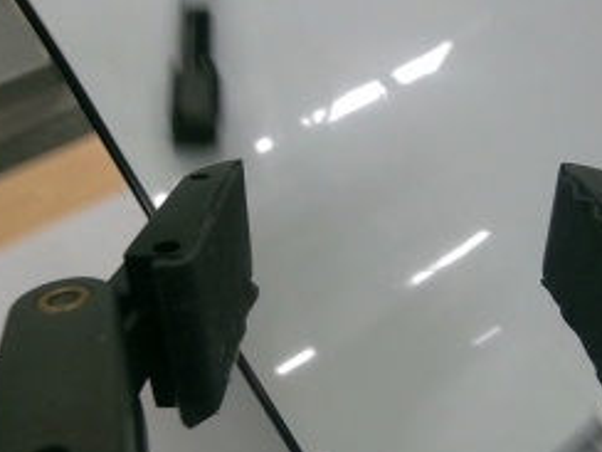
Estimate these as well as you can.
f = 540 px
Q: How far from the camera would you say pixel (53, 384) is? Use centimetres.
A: 6.5
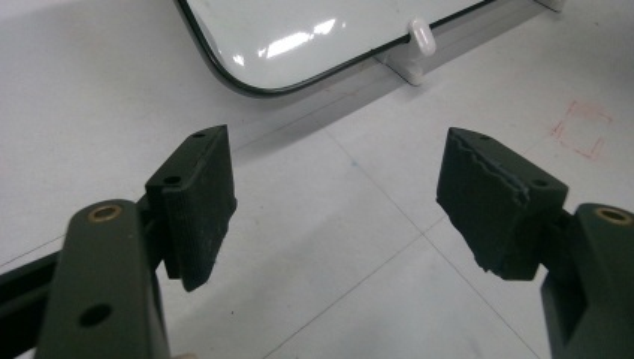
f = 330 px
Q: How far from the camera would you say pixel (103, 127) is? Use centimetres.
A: 17.6
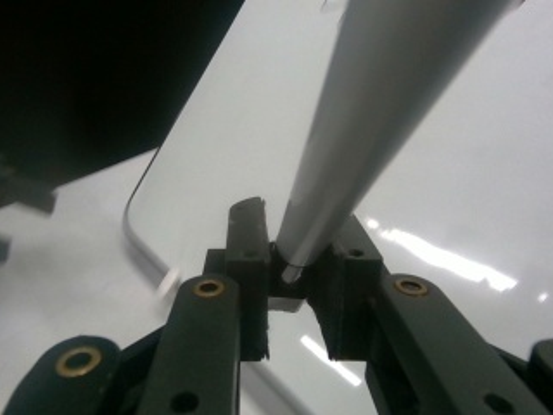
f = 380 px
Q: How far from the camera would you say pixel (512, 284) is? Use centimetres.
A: 15.9
